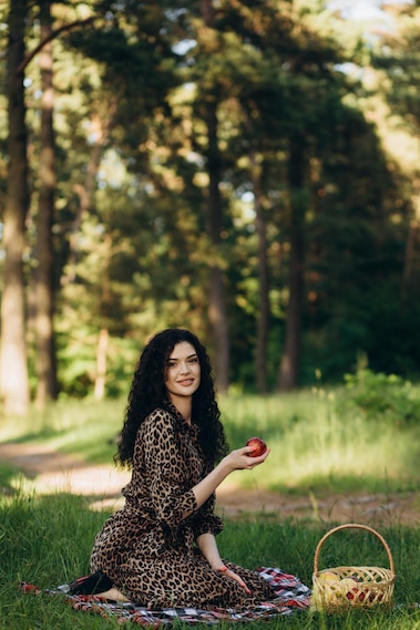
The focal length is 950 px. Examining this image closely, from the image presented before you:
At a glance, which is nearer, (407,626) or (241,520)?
(407,626)

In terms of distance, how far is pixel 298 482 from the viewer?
32.9 ft

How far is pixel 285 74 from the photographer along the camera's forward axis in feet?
67.8

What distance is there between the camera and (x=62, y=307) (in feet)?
99.9

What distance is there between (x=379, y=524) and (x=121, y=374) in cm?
2549

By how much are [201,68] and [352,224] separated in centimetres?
906

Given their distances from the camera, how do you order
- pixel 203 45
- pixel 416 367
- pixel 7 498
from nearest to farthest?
1. pixel 7 498
2. pixel 203 45
3. pixel 416 367

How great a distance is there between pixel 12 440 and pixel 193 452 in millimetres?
11490

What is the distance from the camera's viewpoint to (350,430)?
36.9 feet

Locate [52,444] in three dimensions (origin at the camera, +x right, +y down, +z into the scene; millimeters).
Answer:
(-2461, 2028, 14892)

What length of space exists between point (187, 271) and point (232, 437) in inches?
696

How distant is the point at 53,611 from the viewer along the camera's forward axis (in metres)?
4.49

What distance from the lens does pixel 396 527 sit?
6762 mm

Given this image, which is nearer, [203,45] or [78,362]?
[203,45]

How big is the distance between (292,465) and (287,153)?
1680 cm

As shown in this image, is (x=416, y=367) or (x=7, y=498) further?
(x=416, y=367)

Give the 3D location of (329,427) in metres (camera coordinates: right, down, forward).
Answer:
(1.46, 1.37, 11.55)

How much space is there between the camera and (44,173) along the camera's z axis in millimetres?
20579

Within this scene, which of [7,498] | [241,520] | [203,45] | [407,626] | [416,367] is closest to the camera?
[407,626]

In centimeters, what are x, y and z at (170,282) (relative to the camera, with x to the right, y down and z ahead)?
(-124, -100, 2956)

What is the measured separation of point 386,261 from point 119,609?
2924 cm

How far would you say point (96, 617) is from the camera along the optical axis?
14.6 feet

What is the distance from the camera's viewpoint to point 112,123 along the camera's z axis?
97.3ft
